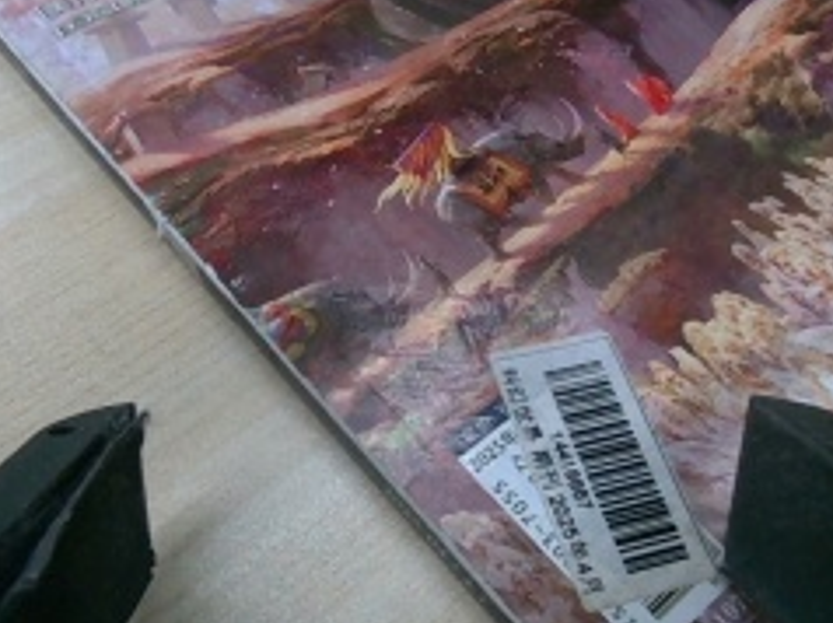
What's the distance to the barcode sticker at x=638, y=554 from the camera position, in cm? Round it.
About 10 centimeters

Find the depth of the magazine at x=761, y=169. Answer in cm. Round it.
About 14 centimeters

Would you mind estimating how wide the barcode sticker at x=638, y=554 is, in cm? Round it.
About 2 centimeters

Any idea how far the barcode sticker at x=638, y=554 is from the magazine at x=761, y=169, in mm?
About 78 millimeters

